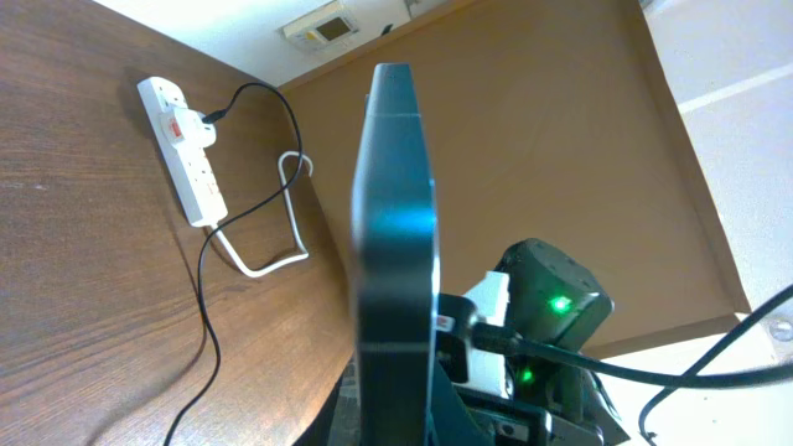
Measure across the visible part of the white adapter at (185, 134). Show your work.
True size: about 20.5 cm
Edge pixels: (165, 80), (217, 220)
Size in the image = sqrt((217 - 165)^2 + (220 - 80)^2) = 149 px
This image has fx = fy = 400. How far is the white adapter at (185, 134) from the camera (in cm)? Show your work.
Distance = focal length * true size / size in the image = 400 * 20.5 / 149 = 55.0 cm
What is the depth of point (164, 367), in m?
0.42
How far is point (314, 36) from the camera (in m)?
0.77
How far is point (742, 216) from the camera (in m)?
1.68
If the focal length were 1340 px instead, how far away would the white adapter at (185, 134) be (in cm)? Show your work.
Distance = focal length * true size / size in the image = 1340 * 20.5 / 149 = 184.4 cm
